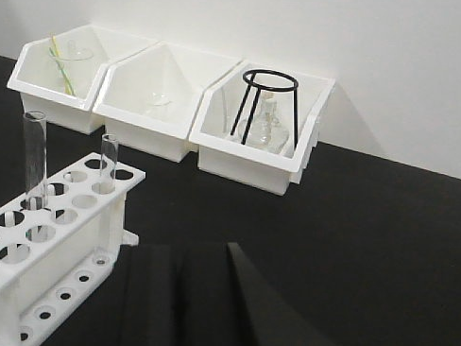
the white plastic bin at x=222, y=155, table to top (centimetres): 12.2
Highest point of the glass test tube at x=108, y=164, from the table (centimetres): 15.5
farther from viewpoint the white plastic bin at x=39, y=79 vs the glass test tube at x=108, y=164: white plastic bin
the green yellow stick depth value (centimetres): 80.1
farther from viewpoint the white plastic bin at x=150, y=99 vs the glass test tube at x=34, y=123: white plastic bin
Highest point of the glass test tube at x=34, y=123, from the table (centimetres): 18.9
